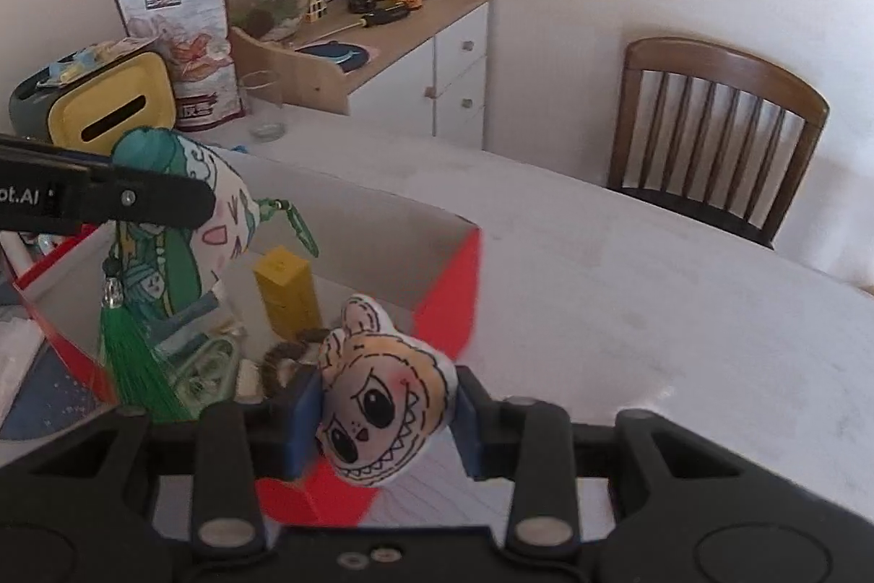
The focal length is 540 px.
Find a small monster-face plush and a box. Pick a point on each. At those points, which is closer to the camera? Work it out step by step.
Small monster-face plush: at (388, 386), depth ≈ 12.7 cm
Box: at (396, 250), depth ≈ 40.4 cm
Compare the depths: 12.7 < 40.4
Closer: small monster-face plush
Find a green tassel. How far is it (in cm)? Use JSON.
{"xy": [139, 373], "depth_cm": 21.0}
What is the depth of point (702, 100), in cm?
94.1
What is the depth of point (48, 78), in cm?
54.0
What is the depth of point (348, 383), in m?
0.131
